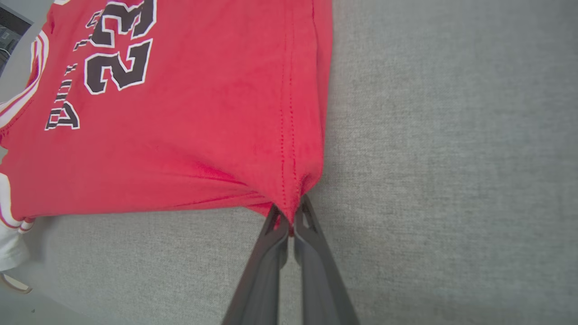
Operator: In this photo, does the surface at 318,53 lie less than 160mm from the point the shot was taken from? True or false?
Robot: true
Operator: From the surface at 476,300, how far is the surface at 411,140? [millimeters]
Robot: My estimate is 71mm.
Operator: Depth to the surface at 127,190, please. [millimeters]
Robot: Roughly 160mm.
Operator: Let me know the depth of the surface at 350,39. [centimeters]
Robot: About 11.8cm from the camera.
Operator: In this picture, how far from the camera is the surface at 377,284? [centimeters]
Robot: Its depth is about 10.1cm.
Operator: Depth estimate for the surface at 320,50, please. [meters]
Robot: The surface at 320,50 sits about 0.120m away.
